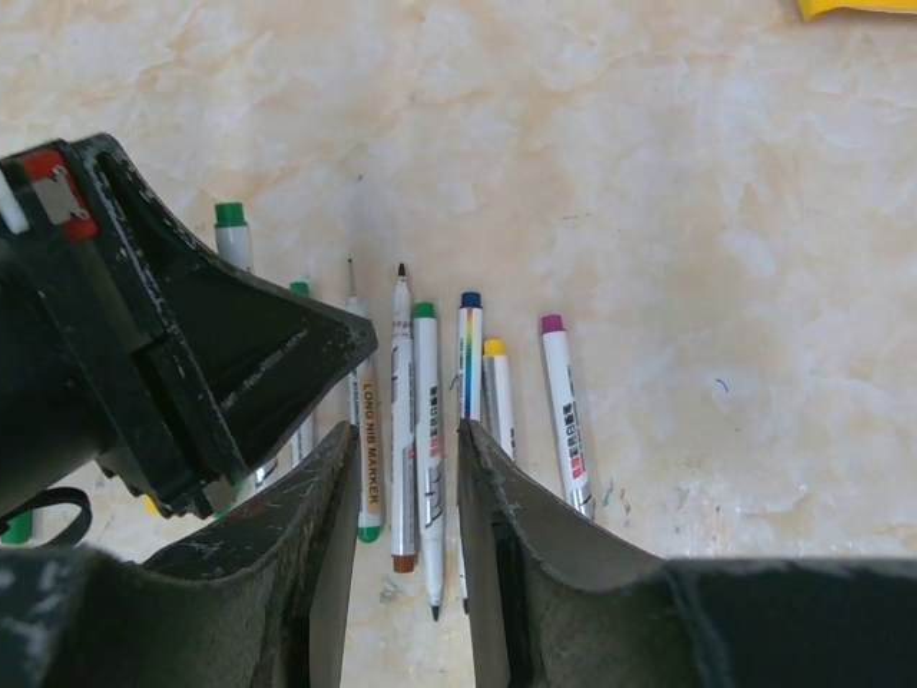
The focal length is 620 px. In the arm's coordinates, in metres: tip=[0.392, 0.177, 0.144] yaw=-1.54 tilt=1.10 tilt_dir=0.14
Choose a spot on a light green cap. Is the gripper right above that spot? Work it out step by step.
Light green cap: pixel (229, 211)
Where the gripper would land: (477, 458)
Error right in the image: about -0.061 m
Error up in the image: about 0.069 m
Image right, in the arm's axes = (cos(yaw), sin(yaw)) = (cos(-1.54), sin(-1.54)) = (0.031, -1.000)
Image up, in the arm's axes = (-sin(yaw), cos(yaw)) = (1.000, 0.031)
Move = error right * image right + error up * image up = -0.061 * (0.031, -1.000) + 0.069 * (1.000, 0.031) = (0.067, 0.063) m
New position = tip + move = (0.392, 0.177) + (0.067, 0.063) = (0.459, 0.240) m
Length of the move = sqrt(0.067^2 + 0.063^2) = 0.092 m
Lined up (within 0.02 m)? 0.092 >= 0.02, so no
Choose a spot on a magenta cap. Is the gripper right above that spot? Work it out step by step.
Magenta cap: pixel (549, 323)
Where the gripper would land: (477, 458)
Error right in the image: about 0.033 m
Error up in the image: about 0.056 m
Image right, in the arm's axes = (cos(yaw), sin(yaw)) = (cos(-1.54), sin(-1.54)) = (0.031, -1.000)
Image up, in the arm's axes = (-sin(yaw), cos(yaw)) = (1.000, 0.031)
Move = error right * image right + error up * image up = 0.033 * (0.031, -1.000) + 0.056 * (1.000, 0.031) = (0.057, -0.031) m
New position = tip + move = (0.392, 0.177) + (0.057, -0.031) = (0.449, 0.146) m
Length of the move = sqrt(0.057^2 + (-0.031)^2) = 0.065 m
Lined up (within 0.02 m)? 0.065 >= 0.02, so no
